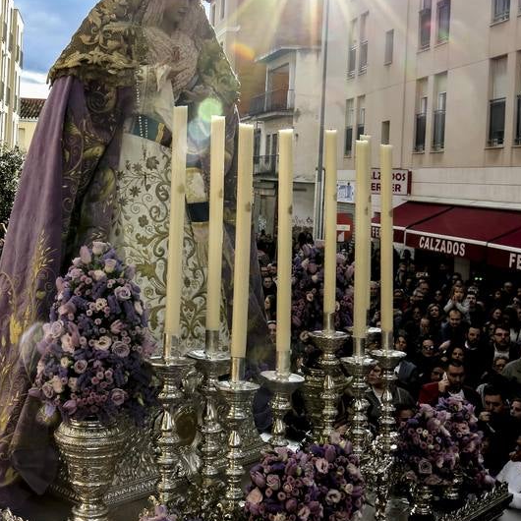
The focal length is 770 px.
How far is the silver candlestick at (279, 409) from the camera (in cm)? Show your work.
Edge pixels: (272, 369), (284, 445)
Physical size ≈ 25.4 cm
Size in pixels = √((284 − 272)² + (445 − 369)²) = 77 px
Distance from the camera = focal length × physical size ÷ size in pixels = 770 × 25.4 ÷ 77 = 254.0 cm
